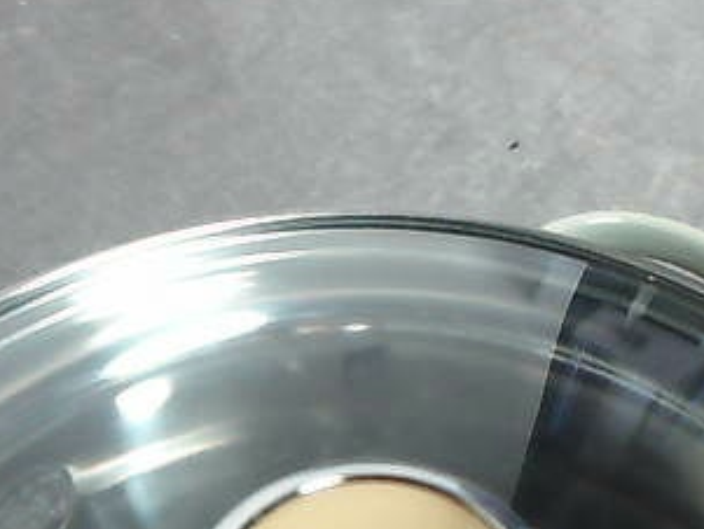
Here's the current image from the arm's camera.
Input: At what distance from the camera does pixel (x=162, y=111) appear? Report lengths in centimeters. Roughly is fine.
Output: Maybe 48 cm.
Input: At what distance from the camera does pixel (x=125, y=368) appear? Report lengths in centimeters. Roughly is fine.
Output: Maybe 20 cm.
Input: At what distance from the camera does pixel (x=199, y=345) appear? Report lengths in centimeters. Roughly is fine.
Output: Maybe 21 cm.
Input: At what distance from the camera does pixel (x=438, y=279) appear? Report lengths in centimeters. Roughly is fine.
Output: Maybe 21 cm.
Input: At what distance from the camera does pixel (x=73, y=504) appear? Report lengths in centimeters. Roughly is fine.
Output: Maybe 19 cm.
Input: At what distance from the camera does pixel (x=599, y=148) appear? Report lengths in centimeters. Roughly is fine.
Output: Maybe 46 cm.
